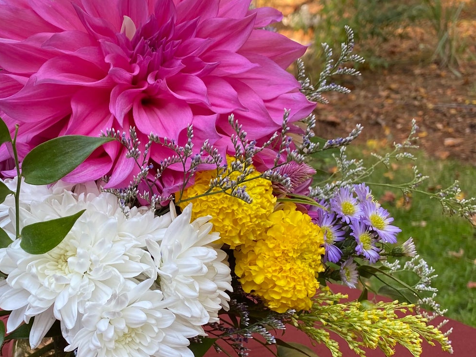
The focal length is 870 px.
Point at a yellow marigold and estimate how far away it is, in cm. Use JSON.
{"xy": [283, 261], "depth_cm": 48.4}
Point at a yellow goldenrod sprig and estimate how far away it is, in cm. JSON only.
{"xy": [368, 326], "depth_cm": 50.8}
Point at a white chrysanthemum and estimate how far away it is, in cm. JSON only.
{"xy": [69, 263], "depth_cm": 47.2}
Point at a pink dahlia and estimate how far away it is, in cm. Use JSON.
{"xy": [132, 56], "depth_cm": 51.7}
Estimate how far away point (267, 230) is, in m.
0.497
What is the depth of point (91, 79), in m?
0.521
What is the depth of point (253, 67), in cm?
52.7
